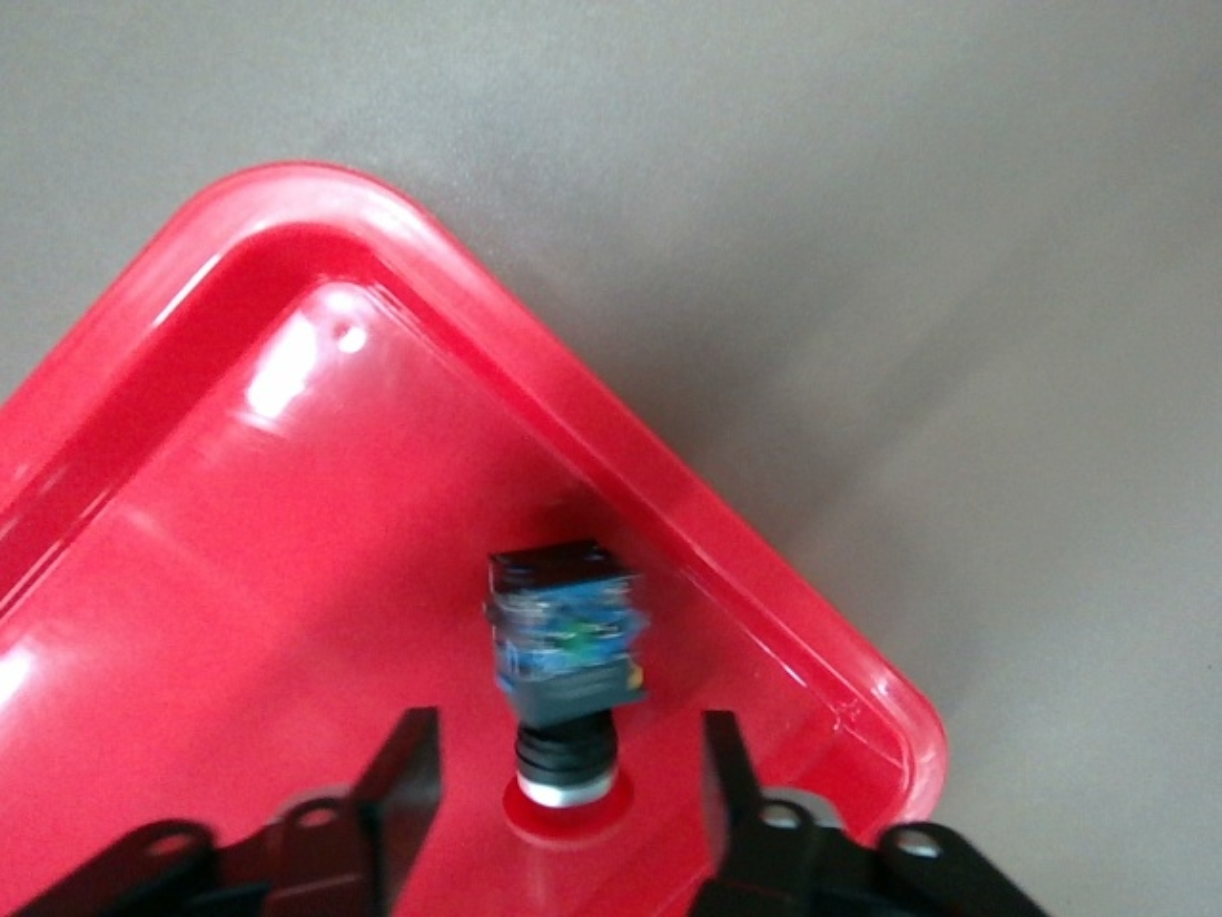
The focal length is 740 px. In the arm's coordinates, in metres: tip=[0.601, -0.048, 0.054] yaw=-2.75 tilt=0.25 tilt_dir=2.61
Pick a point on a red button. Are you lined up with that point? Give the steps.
Red button: at (564, 660)
Spot straight below the gripper: (565, 714)
Error right in the image ≈ 0.000 m
Error up in the image ≈ 0.013 m
Image right, in the arm's axes = (cos(yaw), sin(yaw)) = (cos(-2.75), sin(-2.75)) = (-0.924, -0.382)
Image up, in the arm's axes = (-sin(yaw), cos(yaw)) = (0.382, -0.924)
Move = error right × image right + error up × image up = 0.000 × (-0.924, -0.382) + 0.013 × (0.382, -0.924) = (0.005, -0.012) m
Target = tip + move = (0.601, -0.048) + (0.005, -0.012) = (0.606, -0.060) m
Distance to move = √(0.005² + (-0.012)²) = 0.013 m
Lined up (within 0.02 m)? 0.013 < 0.02, so yes
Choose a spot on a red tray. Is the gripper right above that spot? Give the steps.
Red tray: at (231, 633)
Spot straight below the gripper: (565, 714)
Error right in the image ≈ -0.089 m
Error up in the image ≈ 0.004 m
Image right, in the arm's axes = (cos(yaw), sin(yaw)) = (cos(-2.75), sin(-2.75)) = (-0.924, -0.382)
Image up, in the arm's axes = (-sin(yaw), cos(yaw)) = (0.382, -0.924)
Move = error right × image right + error up × image up = -0.089 × (-0.924, -0.382) + 0.004 × (0.382, -0.924) = (0.084, 0.030) m
Target = tip + move = (0.601, -0.048) + (0.084, 0.030) = (0.685, -0.018) m
Distance to move = √(0.084² + 0.030²) = 0.089 m
Lined up (within 0.02 m)? 0.089 ≥ 0.02, so no
